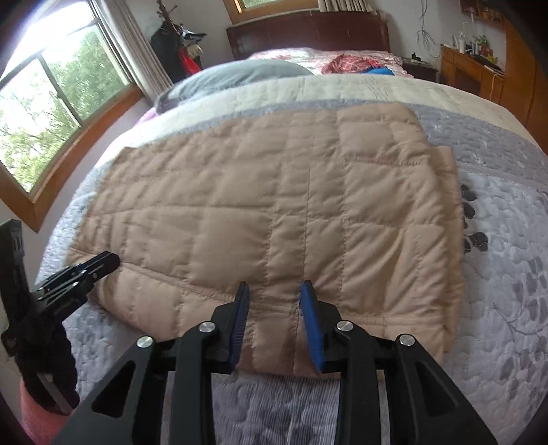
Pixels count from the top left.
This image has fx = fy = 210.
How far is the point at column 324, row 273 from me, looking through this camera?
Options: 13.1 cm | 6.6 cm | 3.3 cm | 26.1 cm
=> 13.1 cm
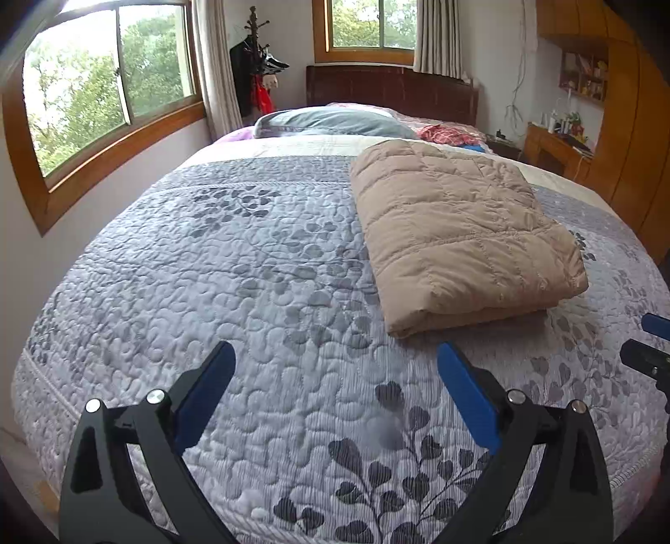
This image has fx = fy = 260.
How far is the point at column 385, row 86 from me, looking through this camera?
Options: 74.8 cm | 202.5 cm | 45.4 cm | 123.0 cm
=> 202.5 cm
